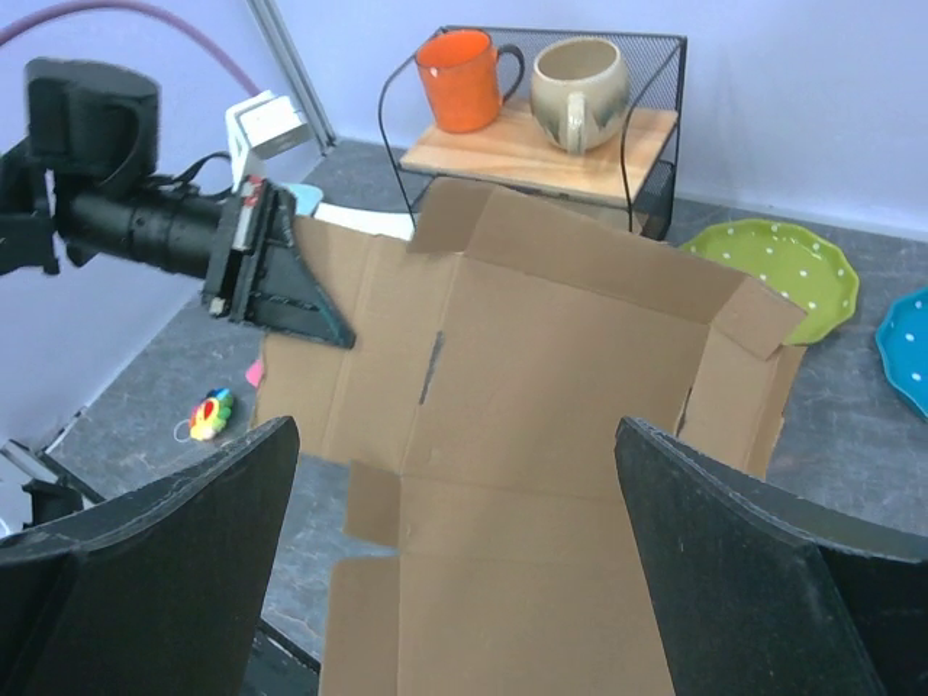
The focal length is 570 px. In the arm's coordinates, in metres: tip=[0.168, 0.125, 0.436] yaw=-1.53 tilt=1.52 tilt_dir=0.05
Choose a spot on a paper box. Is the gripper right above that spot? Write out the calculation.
Paper box: at (527, 325)
Spot straight below the gripper: (573, 667)
Gap right in the image ≈ 0.007 m (measured in the arm's xy plane; from this camera angle, the point appears left of the landing spot)
Gap up in the image ≈ 0.191 m
Image right, in the arm's axes = (cos(yaw), sin(yaw)) = (cos(-1.53), sin(-1.53)) = (0.041, -0.999)
Image up, in the arm's axes = (-sin(yaw), cos(yaw)) = (0.999, 0.041)
Move = gap right * image right + gap up * image up = 0.007 * (0.041, -0.999) + 0.191 * (0.999, 0.041) = (0.191, 0.001) m
Target = tip + move = (0.168, 0.125) + (0.191, 0.001) = (0.359, 0.126) m
Length of the move = sqrt(0.191^2 + 0.001^2) = 0.191 m
Lined up (within 0.02 m)? 0.191 >= 0.02, so no
